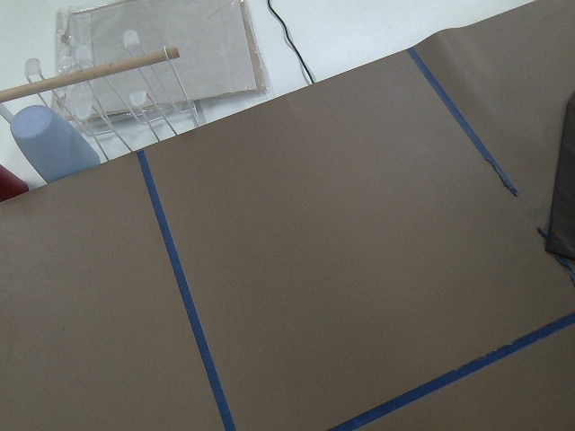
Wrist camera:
In three-dimensional space, how far apart are the point at (263, 173) and the point at (220, 413) (m)? A rough figure will do.
=> 0.28m.
Compute the depth of the point at (263, 173) in camera coordinates. In m, please. A rough figure will do.
=> 0.53m.
For this image, determine the depth of the point at (445, 20). In m, please. A rough figure will do.
=> 0.75m.
Camera distance of the point at (159, 53) (m)? A rough figure will do.
=> 0.53m.
please estimate depth for the point at (112, 216)
In m, please. A rough figure will do.
=> 0.52m.
I need to know: is the point at (393, 85) over 0.9m from the camera? Return a boolean.
=> False
How far from the camera would you say the point at (60, 394) is (m)? A rough figure will do.
=> 0.44m.
